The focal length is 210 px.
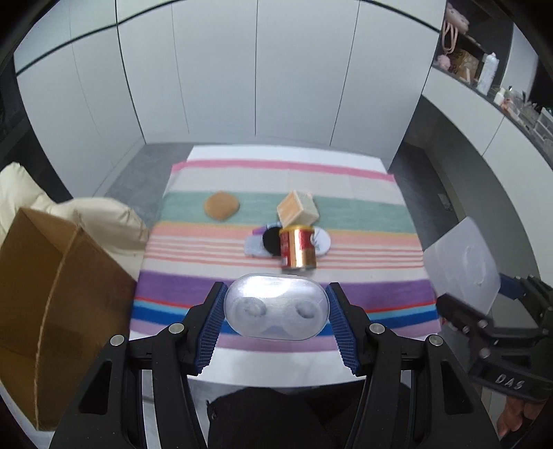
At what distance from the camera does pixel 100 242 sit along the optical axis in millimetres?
367

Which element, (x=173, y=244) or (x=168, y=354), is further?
(x=173, y=244)

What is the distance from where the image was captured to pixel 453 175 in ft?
3.725

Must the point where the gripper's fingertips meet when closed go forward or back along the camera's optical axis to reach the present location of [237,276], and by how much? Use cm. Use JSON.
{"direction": "forward", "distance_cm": 20.4}

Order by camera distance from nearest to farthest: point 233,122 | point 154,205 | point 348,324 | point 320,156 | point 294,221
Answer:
point 348,324 → point 294,221 → point 320,156 → point 154,205 → point 233,122

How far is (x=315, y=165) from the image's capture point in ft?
1.653

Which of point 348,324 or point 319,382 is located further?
point 319,382

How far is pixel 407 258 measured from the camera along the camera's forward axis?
36.8 cm

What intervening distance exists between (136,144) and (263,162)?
1327mm

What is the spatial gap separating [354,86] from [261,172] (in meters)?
0.854

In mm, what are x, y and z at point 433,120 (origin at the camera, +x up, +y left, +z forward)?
(983, -1382, 1264)

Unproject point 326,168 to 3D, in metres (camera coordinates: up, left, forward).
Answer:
(0.162, -0.128, 0.500)

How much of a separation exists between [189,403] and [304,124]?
1289mm

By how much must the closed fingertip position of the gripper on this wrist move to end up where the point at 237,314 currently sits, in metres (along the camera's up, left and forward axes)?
(-0.009, 0.020, -0.023)

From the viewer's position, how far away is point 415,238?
1.301 feet

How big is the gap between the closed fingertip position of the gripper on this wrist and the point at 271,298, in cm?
2.4

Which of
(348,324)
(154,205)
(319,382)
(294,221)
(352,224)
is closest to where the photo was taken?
(348,324)

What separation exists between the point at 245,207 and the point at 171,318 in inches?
9.81

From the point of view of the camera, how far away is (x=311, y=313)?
104mm

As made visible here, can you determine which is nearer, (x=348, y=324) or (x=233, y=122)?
(x=348, y=324)

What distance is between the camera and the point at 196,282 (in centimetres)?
32.3

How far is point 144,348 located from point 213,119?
1.368 m

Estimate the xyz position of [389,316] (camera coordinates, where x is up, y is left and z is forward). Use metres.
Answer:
(-0.141, -0.195, 0.303)

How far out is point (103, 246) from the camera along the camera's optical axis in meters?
0.376

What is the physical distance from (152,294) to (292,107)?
1.128 metres

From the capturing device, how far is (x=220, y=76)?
2.967 feet

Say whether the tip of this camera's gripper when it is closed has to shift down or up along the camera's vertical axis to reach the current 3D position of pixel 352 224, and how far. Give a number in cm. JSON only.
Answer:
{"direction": "up", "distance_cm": 5.2}
